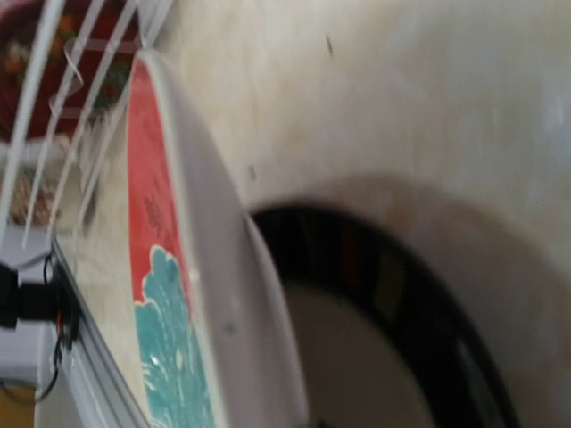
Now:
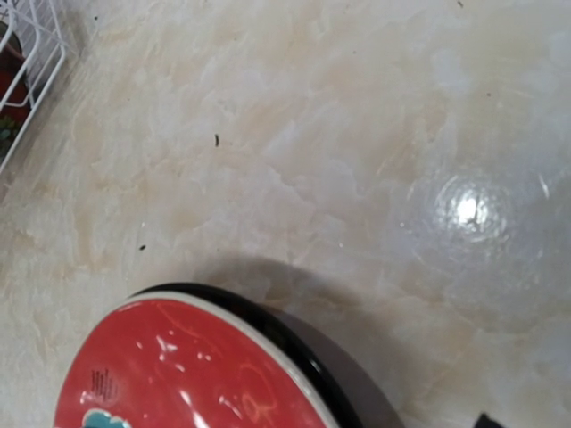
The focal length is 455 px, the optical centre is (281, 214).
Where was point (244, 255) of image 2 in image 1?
[361, 168]
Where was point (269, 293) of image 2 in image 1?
[391, 211]
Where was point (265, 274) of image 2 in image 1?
[385, 188]
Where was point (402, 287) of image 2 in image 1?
[563, 195]
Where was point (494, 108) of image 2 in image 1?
out of view
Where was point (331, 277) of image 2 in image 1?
[467, 187]
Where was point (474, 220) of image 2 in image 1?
out of view
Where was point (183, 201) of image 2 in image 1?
[292, 114]
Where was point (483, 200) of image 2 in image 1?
out of view
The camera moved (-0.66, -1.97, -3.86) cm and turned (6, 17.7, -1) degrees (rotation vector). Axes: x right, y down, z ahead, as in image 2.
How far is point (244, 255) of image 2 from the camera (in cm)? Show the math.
In image 1: (361, 168)
Lens distortion: small
Corrected for the turn = (361, 168) rotated by (-6, -17.7, 1) degrees = (219, 216)
Disparity in y = 216 − 255 = -39 px
Pixels from centre = 216 − 214 = 2 px
Depth = (focal length × move down − pixels from centre × move ahead) ÷ disparity = (455 × (-1.97) − 2 × (-3.86)) ÷ (-39) = (-896.35 − (-7.72)) ÷ (-39) = -888.63 ÷ (-39) = 22.8 cm
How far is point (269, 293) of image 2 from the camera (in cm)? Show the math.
In image 1: (391, 211)
Lens distortion: small
Corrected for the turn = (391, 211) rotated by (-6, -17.7, 1) degrees = (248, 259)
Disparity in y = 259 − 293 = -34 px
Pixels from centre = 259 − 214 = 45 px
Depth = (focal length × move down − pixels from centre × move ahead) ÷ disparity = (455 × (-1.97) − 45 × (-3.86)) ÷ (-34) = (-896.35 − (-173.7)) ÷ (-34) = -722.65 ÷ (-34) = 21.3 cm
